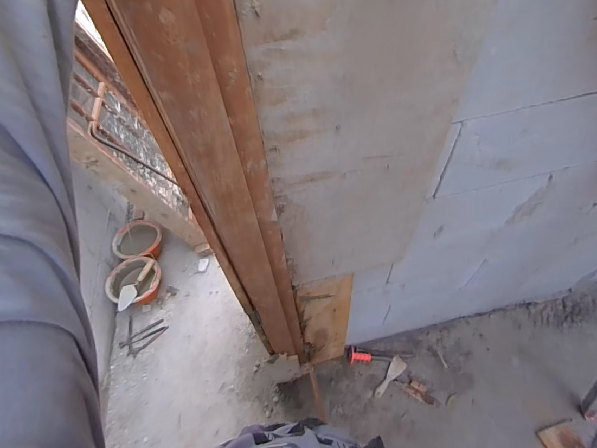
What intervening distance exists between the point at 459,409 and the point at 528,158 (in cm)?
118.8

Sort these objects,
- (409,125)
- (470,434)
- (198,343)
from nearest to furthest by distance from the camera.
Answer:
(409,125)
(470,434)
(198,343)

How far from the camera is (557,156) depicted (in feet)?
2.138

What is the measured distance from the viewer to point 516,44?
0.453m

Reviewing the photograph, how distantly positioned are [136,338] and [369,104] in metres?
1.620

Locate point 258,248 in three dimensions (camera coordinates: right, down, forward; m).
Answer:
(-0.077, 0.047, 0.617)

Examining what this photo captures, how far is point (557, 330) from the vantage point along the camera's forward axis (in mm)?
1557

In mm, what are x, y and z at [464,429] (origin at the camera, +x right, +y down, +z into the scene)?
(684, 847, 1333)

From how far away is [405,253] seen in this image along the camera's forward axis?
881 mm

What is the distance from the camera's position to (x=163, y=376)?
4.909 feet

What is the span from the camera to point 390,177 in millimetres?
597

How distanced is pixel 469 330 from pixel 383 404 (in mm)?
548

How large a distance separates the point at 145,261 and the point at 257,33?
1590 mm

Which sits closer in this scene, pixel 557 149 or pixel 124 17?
pixel 124 17

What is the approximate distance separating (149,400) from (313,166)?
1433 mm

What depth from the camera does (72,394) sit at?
15.4 cm

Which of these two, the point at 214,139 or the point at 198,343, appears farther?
the point at 198,343

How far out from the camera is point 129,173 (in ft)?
4.534

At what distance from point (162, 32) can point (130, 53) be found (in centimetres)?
4.4

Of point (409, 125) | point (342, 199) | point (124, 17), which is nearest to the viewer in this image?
point (124, 17)

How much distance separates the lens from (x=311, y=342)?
1185 millimetres

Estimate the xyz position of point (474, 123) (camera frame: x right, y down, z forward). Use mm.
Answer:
(306, -174, 562)

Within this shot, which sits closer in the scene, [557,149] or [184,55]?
[184,55]
